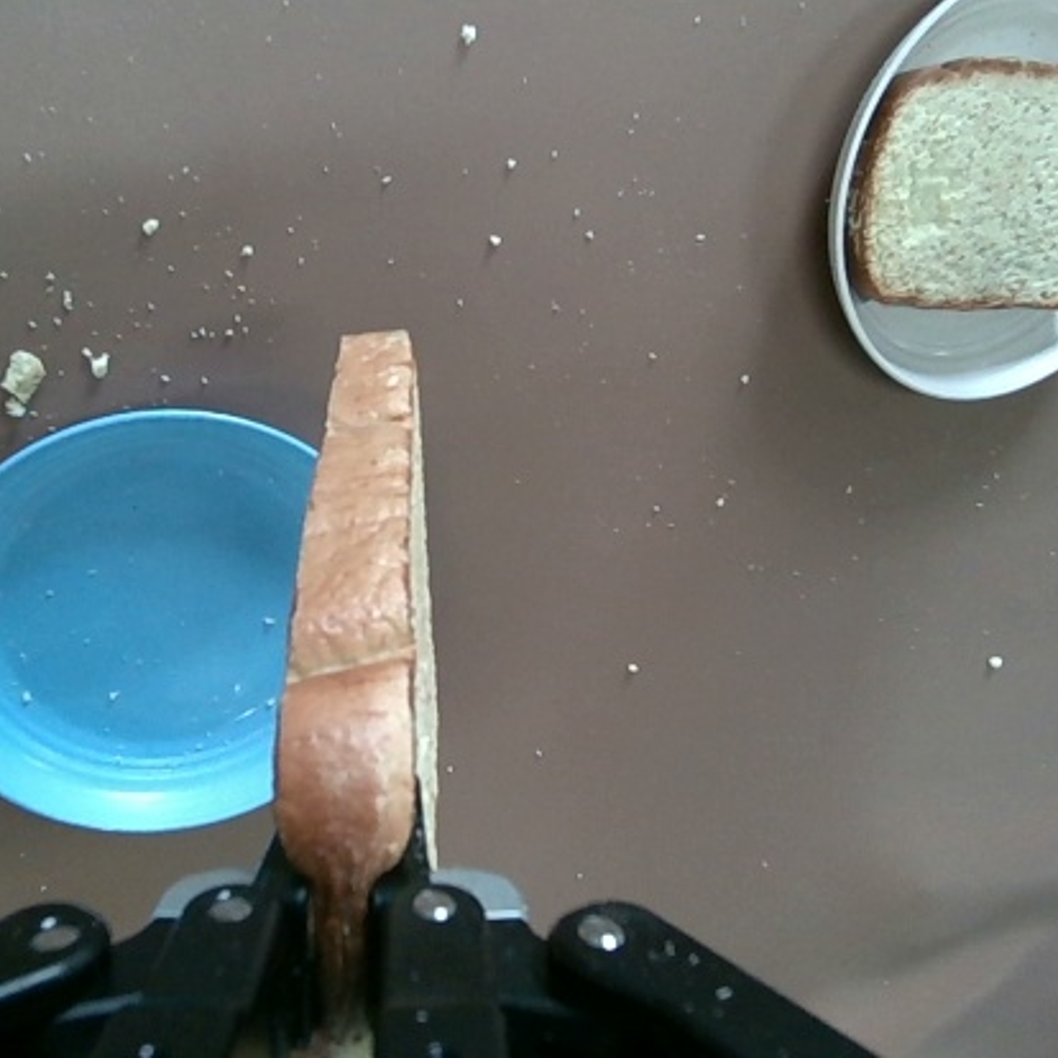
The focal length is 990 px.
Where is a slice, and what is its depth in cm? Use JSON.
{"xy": [980, 208], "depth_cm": 43.9}
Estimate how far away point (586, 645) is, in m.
0.498
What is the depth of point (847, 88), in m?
0.427
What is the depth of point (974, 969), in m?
0.704
